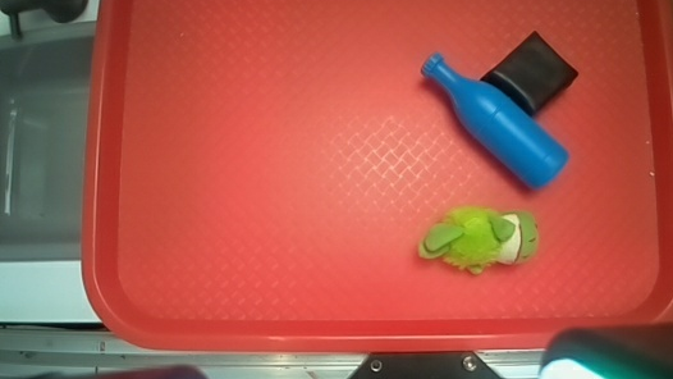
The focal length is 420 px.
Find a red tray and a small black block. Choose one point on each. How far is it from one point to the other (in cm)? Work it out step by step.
Red tray: at (256, 301), depth ≈ 28.1 cm
Small black block: at (535, 72), depth ≈ 26.8 cm
Offset in the image plane ≈ 23.6 cm
Depth offset = 28.1 - 26.8 = 1.3 cm
Straight-line distance = sqrt(offset in the image plane^2 + depth offset^2) = sqrt(23.6^2 + 1.3^2) = 23.6 cm
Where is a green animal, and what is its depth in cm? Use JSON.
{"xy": [479, 237], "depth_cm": 24.8}
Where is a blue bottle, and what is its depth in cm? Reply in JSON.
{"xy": [498, 123], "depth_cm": 26.2}
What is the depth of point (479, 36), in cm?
29.4
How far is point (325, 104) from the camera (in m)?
0.288
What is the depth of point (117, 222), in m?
0.280
